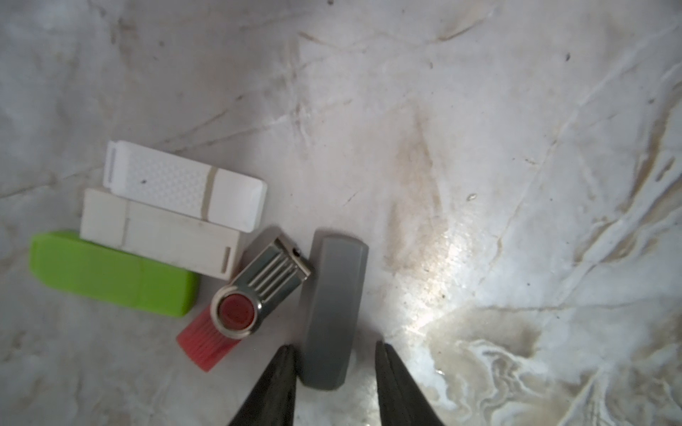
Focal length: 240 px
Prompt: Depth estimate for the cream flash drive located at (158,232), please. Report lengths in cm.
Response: Somewhere near 7.7 centimetres.

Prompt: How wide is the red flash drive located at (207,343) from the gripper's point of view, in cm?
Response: Best guess: 1.6 centimetres.

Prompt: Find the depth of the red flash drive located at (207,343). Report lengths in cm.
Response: Its depth is about 8.2 centimetres.

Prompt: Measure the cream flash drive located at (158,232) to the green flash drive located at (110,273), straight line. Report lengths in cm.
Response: I get 2.1 centimetres.

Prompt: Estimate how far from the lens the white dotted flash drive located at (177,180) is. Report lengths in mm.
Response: That's 76 millimetres.

